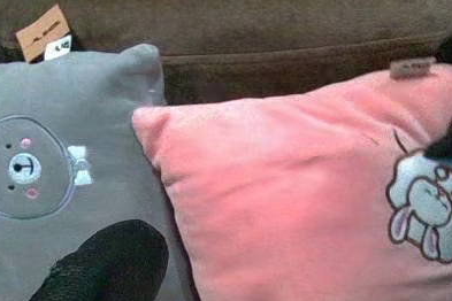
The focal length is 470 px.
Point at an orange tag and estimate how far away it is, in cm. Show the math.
Location: (51, 26)
Endpoints: (22, 48), (65, 18)
Span in pixels = √((65 − 22)² + (48 − 18)²) = 52 px
Actual span ≈ 4.4 cm
Distance from the camera = focal length × actual span / span in pixels = 470 × 4.4 / 52 = 39.8 cm
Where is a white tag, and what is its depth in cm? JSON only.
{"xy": [59, 47], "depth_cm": 36.3}
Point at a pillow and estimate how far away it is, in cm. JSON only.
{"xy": [322, 228], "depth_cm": 31.5}
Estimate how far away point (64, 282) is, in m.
0.070
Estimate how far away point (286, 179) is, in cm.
31.4
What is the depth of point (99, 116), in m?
0.329
